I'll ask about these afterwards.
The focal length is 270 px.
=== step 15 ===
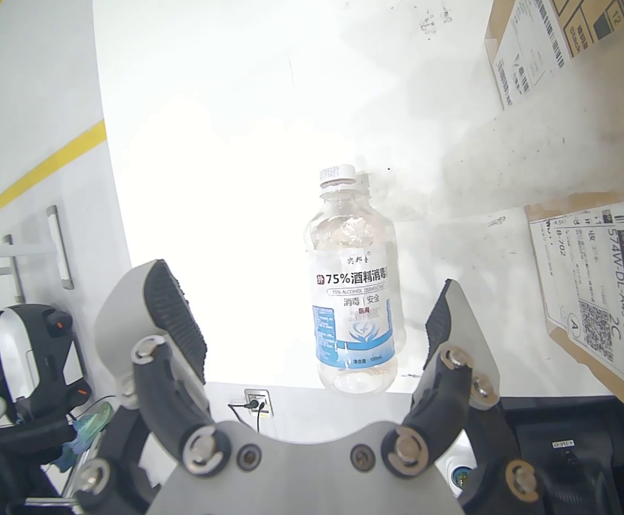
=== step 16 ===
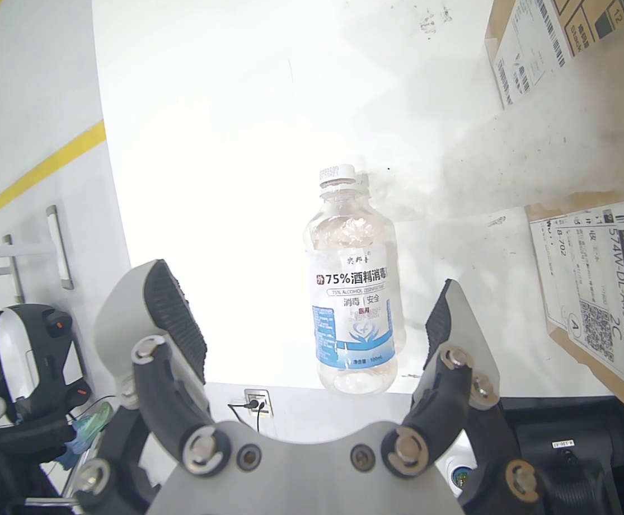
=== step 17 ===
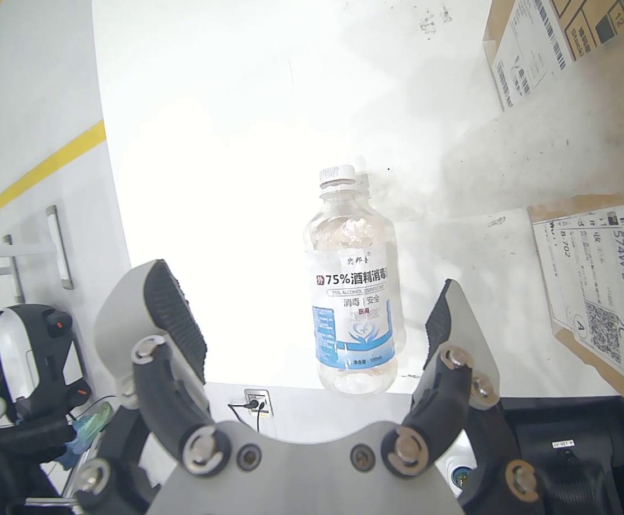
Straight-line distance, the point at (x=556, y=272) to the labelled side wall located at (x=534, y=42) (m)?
0.14 m
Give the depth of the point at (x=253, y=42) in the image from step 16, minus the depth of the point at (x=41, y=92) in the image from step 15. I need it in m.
-1.08 m
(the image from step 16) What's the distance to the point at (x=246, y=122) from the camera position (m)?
0.28 m
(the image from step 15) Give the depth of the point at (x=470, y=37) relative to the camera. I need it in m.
0.20 m
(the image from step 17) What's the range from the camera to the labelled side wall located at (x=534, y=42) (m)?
0.14 m
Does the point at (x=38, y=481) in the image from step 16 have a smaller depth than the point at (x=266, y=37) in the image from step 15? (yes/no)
no
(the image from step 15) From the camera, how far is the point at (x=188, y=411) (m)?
0.07 m
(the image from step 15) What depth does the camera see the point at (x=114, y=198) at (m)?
1.20 m
